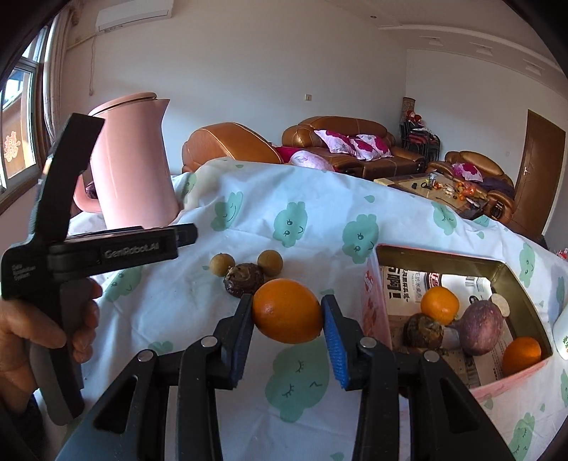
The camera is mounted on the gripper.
Query: What are the coordinates, in m, of the pink kettle in a camera-centered frame with axes x right, y down, z forward?
Result: (-0.217, -0.113, 0.227)
